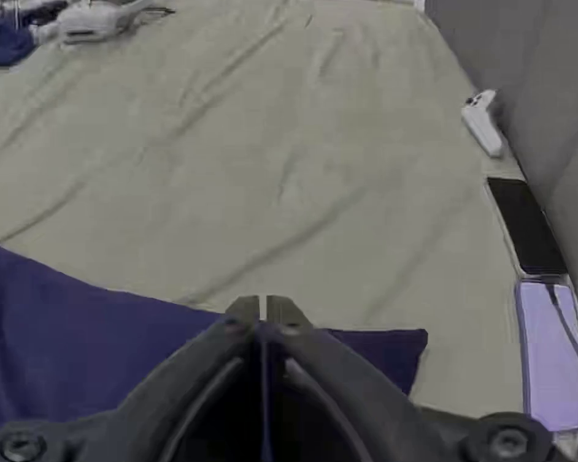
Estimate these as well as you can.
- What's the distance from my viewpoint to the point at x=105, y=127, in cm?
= 43.6
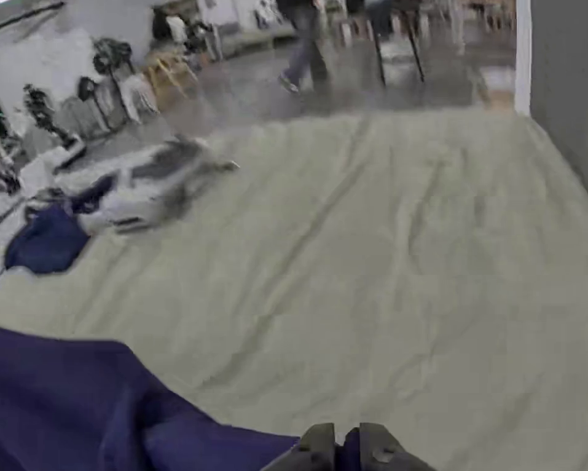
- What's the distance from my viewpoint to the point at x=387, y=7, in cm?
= 240.5
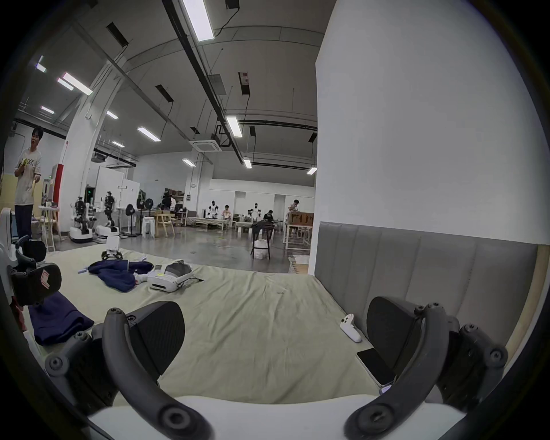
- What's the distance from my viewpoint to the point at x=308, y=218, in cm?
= 449.1
